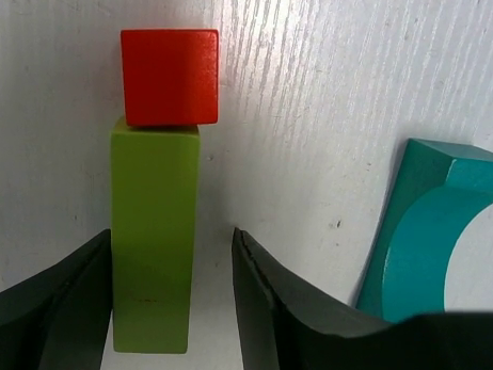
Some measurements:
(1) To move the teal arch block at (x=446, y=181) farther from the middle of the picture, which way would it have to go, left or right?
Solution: right
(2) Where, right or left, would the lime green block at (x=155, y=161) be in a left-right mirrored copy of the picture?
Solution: right
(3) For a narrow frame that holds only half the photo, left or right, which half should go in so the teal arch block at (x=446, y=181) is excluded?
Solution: left
